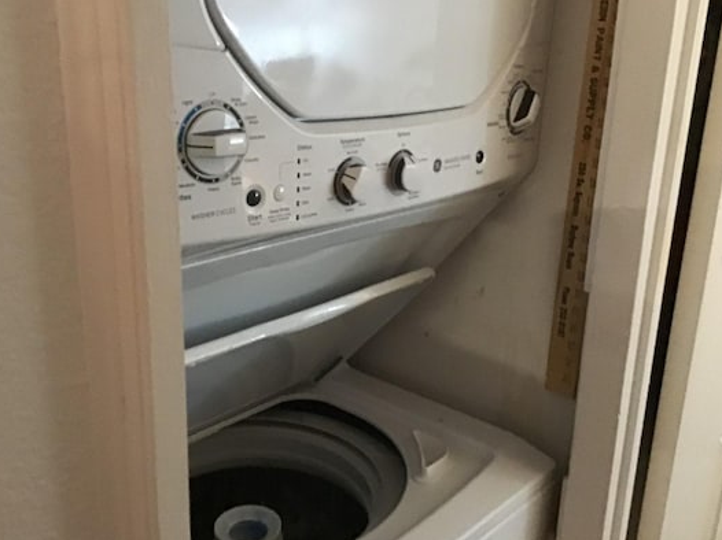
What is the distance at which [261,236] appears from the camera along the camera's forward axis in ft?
3.11

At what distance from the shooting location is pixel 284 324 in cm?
118

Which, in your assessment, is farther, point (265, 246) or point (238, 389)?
point (238, 389)

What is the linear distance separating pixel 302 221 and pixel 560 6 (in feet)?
1.87

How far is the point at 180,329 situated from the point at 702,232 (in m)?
0.96

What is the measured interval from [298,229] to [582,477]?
0.67 metres

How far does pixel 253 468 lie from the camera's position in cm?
157

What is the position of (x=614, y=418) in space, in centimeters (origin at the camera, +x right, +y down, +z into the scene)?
(39, 23, 128)

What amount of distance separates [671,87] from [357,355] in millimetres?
845

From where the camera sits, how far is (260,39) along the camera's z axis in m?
0.85

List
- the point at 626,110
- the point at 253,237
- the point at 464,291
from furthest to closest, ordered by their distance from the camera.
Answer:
the point at 464,291
the point at 626,110
the point at 253,237

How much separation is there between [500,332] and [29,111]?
1.10 m

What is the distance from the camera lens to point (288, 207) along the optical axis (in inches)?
37.7

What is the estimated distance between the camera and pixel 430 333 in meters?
1.57

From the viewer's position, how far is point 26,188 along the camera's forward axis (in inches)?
19.2

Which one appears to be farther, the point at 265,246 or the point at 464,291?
the point at 464,291

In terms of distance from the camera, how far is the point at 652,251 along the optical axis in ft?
3.96

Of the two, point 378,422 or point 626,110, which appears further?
point 378,422

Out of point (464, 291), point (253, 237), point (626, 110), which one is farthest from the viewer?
point (464, 291)

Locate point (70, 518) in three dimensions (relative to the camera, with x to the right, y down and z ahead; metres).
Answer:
(-0.20, 0.17, 0.57)

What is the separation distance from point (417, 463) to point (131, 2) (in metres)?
1.06

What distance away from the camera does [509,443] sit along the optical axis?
1.44 metres

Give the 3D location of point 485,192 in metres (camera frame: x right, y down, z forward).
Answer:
(0.19, -0.12, 1.27)
